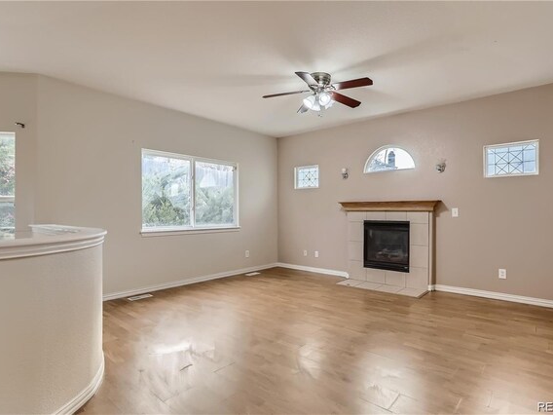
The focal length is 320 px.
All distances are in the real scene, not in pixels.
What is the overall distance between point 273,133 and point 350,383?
17.1 feet

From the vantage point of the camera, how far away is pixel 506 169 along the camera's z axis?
422 cm

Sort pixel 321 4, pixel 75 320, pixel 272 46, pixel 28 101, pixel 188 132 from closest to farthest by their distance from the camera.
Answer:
pixel 75 320 → pixel 321 4 → pixel 272 46 → pixel 28 101 → pixel 188 132

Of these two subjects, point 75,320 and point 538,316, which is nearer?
point 75,320

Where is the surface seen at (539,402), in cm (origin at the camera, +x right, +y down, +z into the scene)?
(165, 122, 194)

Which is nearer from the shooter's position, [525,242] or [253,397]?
[253,397]

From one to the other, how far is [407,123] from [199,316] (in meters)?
4.18

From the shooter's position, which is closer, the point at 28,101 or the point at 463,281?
the point at 28,101

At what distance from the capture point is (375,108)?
488cm

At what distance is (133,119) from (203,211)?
184cm

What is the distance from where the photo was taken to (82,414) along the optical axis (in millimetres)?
1944

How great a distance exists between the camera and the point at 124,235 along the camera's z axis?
4582 mm

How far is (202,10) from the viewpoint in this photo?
2.51 meters

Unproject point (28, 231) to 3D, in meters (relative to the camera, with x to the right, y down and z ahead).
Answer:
(-2.29, 0.22, 3.08)

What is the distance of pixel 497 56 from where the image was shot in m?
3.18

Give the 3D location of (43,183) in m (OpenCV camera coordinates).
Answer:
(-2.72, -0.28, 3.87)

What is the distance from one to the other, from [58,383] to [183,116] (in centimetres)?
422

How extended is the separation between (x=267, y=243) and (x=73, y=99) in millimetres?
4101

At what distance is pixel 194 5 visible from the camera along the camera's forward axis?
8.05 ft

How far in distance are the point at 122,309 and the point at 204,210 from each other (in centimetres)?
217

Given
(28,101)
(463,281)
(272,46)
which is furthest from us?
(463,281)

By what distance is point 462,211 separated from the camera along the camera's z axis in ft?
14.9

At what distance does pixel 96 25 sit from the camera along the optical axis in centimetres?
278
